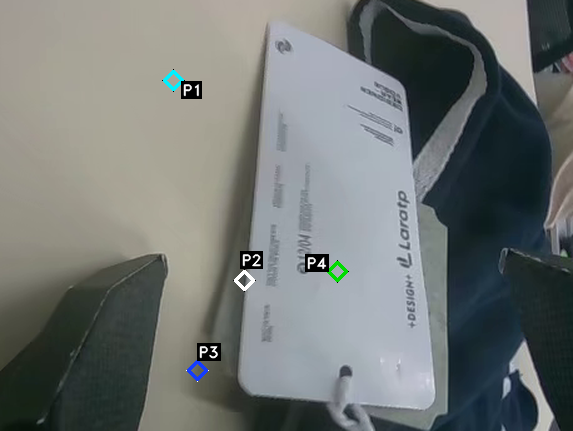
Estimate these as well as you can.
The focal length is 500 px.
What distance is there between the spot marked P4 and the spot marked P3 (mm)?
42
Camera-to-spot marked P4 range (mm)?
127
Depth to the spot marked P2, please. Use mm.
124
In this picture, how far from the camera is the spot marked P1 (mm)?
116
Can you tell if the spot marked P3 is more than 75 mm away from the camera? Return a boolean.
true
